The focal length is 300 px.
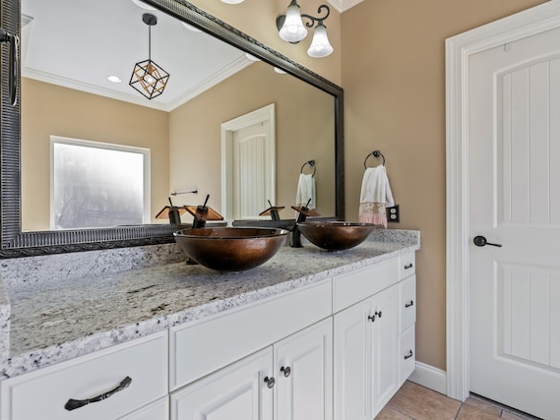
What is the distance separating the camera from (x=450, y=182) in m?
1.76

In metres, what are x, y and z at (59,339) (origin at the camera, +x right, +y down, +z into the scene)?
(-0.40, 0.24, 0.54)

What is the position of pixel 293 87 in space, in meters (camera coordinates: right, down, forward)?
(0.08, -0.77, 1.90)

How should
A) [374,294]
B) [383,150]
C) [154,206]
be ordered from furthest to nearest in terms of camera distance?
[383,150] > [374,294] > [154,206]

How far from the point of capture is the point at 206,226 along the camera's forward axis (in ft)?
4.62

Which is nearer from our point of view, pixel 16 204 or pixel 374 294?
pixel 16 204

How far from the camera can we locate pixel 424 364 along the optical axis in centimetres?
189

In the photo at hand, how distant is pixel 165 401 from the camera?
2.26 feet

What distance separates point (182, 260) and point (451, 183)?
4.97ft

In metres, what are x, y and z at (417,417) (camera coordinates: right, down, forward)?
(0.72, 1.09, 1.61)

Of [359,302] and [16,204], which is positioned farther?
[359,302]

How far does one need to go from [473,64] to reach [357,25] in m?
0.86

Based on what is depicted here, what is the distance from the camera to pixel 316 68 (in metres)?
2.06

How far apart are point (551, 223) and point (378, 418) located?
1310 millimetres

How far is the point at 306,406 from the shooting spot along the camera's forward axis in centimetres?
107

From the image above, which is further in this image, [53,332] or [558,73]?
[558,73]

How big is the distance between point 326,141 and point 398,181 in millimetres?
556

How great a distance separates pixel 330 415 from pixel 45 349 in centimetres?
104

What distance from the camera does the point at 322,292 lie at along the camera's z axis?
113 cm

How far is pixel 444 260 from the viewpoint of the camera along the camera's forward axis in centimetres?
182

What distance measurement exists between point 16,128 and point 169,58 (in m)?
0.64

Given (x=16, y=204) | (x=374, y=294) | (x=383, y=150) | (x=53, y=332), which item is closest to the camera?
(x=53, y=332)

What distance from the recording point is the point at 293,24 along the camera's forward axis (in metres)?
1.61
